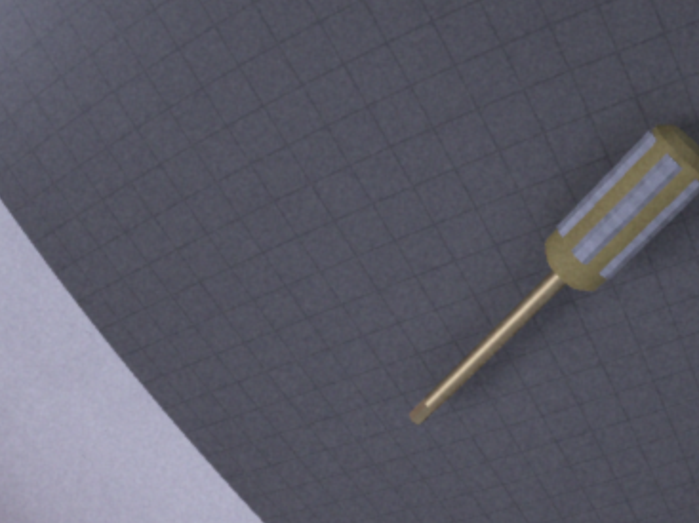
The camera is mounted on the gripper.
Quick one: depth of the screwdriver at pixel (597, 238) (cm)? 20.4
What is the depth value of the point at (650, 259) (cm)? 22.8
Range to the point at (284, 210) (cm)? 24.8
